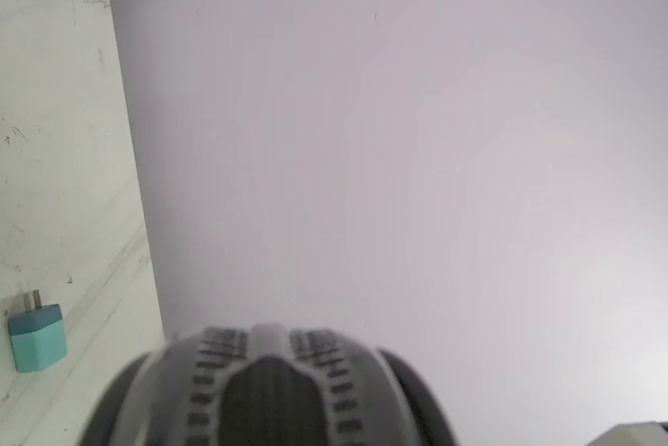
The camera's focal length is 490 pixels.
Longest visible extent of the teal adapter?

about 0.064 m

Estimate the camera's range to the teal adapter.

about 0.420 m

